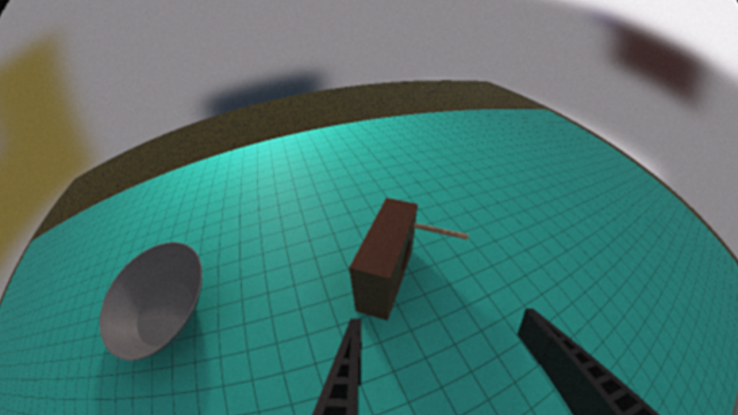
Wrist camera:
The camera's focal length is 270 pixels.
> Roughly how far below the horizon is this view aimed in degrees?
roughly 38 deg
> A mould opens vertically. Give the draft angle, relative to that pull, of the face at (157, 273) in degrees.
roughly 45 deg
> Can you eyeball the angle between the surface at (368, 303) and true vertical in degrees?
roughly 0 deg
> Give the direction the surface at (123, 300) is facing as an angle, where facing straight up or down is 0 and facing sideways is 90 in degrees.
roughly 48 deg
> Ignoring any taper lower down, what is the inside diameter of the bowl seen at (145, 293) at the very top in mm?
roughly 159 mm
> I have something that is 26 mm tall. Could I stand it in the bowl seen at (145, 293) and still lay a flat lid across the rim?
yes
